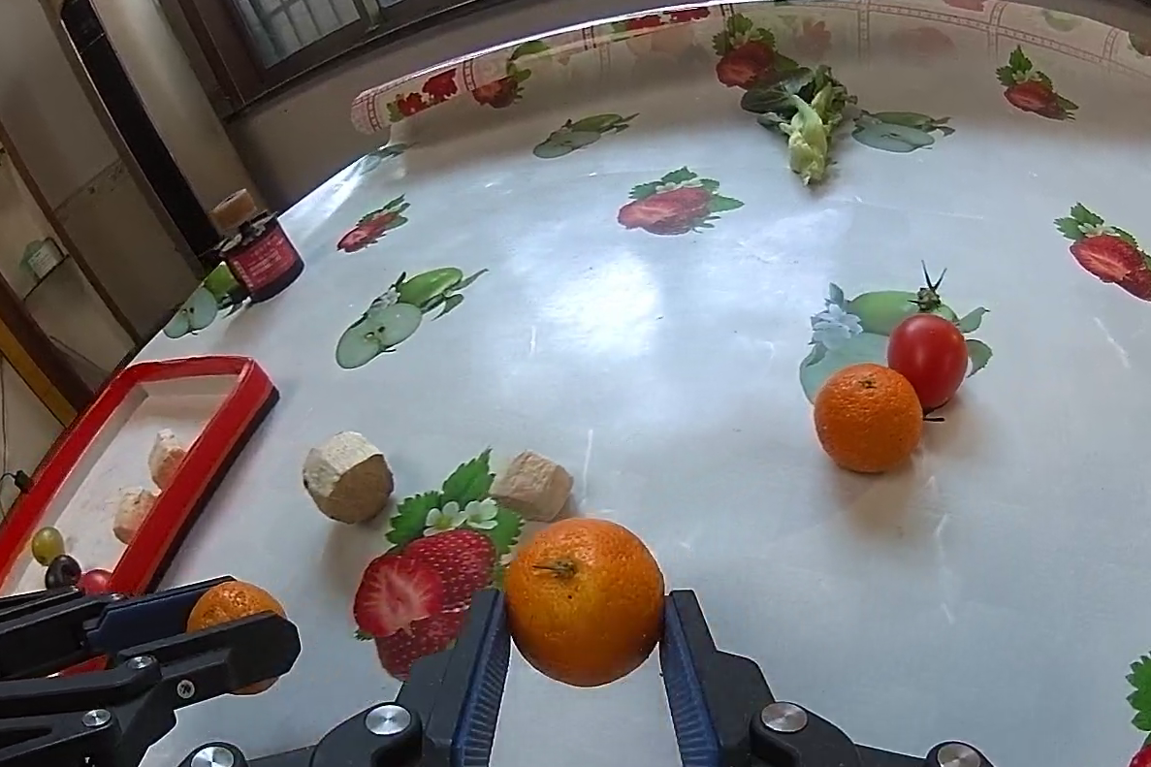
Question: If a crop mistakenly cut the part of the tray at <119, 438> out of the photo, which half was kept, right or left?
Answer: Right.

Question: If a box is put right beside the orange at <583, 583> on its left-hand side in the picture, is it horizontally closer to the rough beige chunk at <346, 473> than the orange at <583, 583> is?
Answer: Yes.

Question: If a pointer landed on the orange at <583, 583> when it was meant for the rough beige chunk, which direction would correct it, left or right?
Answer: Left.

Question: Assuming the rough beige chunk and the orange at <583, 583> were identical in real size, which would cover fewer pixels, the orange at <583, 583> or the rough beige chunk?
Answer: The rough beige chunk.

Question: In an upside-down mirrored copy of this picture, flipped only top to bottom, which half holds the part of the tray at <119, 438>: right or left?
Answer: Left.

